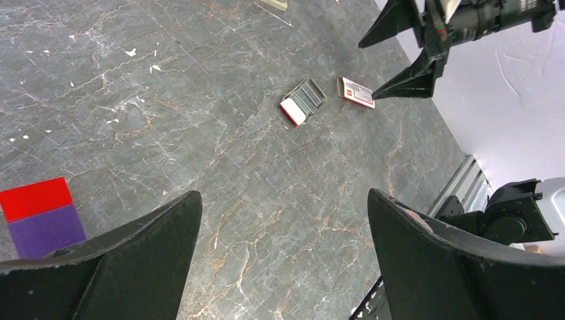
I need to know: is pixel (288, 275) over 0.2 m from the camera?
yep

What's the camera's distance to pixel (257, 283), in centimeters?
27.0 cm

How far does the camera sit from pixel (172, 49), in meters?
0.305 m

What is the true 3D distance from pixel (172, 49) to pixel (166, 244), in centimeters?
26.1 cm

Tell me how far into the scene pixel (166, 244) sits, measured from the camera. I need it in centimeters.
10.5 cm

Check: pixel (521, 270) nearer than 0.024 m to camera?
nope

